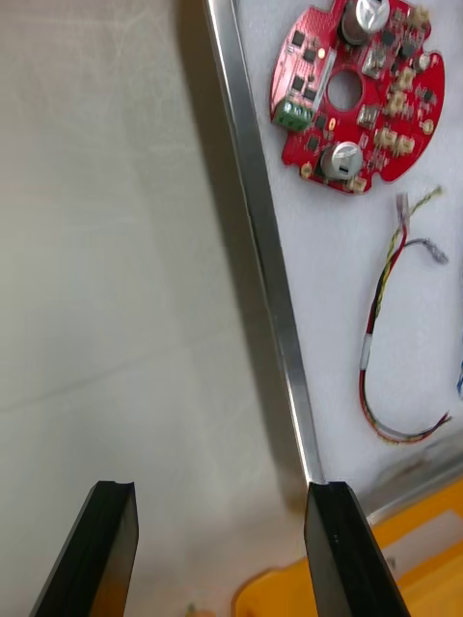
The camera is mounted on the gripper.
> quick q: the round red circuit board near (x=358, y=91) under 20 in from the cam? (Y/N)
Y
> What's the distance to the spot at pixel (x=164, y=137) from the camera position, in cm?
About 17.4 cm
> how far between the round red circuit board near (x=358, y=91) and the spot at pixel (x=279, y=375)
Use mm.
About 163 mm
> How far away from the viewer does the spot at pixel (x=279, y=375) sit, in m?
About 0.228 m
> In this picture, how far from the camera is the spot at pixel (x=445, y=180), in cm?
About 23.5 cm
